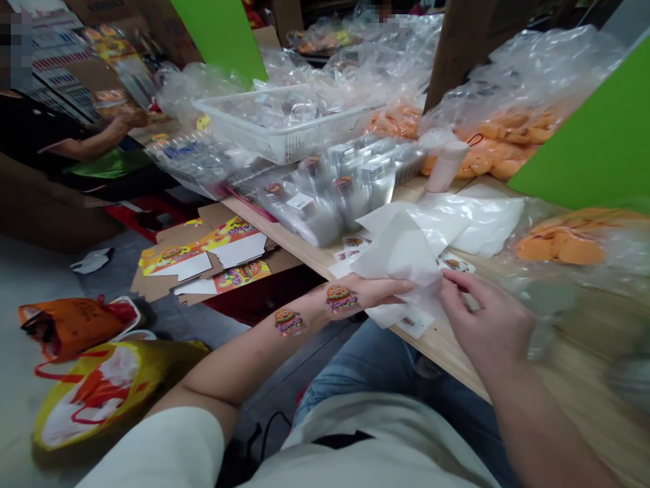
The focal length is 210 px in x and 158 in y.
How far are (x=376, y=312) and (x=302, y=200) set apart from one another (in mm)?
307

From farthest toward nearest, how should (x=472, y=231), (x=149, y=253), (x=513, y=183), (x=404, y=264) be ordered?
(x=149, y=253) > (x=513, y=183) > (x=472, y=231) > (x=404, y=264)

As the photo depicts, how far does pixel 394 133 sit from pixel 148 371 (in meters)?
1.372

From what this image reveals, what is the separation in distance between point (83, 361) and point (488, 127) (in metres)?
1.709

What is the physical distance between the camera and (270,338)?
9.26 inches

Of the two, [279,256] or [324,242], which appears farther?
[279,256]

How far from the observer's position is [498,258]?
17.80 inches

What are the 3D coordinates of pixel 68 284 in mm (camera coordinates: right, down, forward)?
(-1820, 384, 1526)

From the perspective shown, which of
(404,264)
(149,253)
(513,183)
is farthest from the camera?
(149,253)

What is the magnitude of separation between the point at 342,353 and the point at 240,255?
0.453 metres

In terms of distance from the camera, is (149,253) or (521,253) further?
(149,253)

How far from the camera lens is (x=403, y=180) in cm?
60.3

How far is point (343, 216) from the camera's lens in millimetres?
464

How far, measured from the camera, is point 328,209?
0.411 meters

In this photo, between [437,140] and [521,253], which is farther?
[437,140]

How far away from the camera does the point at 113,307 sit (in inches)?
47.38

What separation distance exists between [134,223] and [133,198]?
25.4cm

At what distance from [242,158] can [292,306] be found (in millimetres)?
607

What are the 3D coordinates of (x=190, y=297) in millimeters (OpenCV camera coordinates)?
(-377, 198, 600)

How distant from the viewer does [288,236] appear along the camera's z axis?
54.6cm

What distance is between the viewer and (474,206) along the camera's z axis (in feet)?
1.687

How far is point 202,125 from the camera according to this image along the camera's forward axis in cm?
101.1

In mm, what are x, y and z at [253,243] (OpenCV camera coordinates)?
(-252, 0, 752)
